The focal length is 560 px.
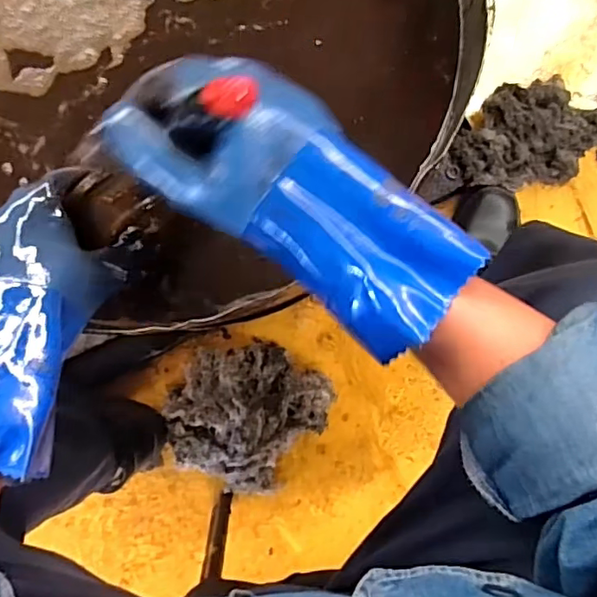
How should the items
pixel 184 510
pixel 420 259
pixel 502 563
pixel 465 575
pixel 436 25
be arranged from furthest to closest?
pixel 184 510 > pixel 436 25 > pixel 502 563 > pixel 420 259 > pixel 465 575

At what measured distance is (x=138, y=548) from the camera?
791mm

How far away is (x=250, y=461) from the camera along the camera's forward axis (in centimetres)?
72.8

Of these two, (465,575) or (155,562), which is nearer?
(465,575)

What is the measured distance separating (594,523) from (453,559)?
149mm

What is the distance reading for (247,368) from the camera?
74.2 cm

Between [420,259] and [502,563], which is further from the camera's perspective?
[502,563]

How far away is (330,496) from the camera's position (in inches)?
30.76

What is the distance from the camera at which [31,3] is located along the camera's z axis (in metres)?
0.491

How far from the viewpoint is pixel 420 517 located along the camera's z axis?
1.314 ft

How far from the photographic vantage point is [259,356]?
29.50 inches

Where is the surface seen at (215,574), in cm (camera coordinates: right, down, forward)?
(-8.4, 29.1, 63.0)

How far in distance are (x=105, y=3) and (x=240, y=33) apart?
11.6 centimetres

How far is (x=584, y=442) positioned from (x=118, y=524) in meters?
0.682

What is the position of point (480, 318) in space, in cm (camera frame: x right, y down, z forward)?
(9.8, 1.1, 29.3)

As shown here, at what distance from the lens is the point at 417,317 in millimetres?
284

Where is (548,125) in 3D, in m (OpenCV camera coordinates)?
(0.338, -0.234, 0.709)

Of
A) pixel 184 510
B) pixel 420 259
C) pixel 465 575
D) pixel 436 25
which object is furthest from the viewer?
pixel 184 510

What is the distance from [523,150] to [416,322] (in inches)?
21.67

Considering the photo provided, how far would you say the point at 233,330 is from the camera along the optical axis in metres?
0.779

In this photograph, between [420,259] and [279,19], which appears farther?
[279,19]

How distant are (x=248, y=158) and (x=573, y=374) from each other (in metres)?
0.197

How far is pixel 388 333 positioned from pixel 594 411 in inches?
4.23
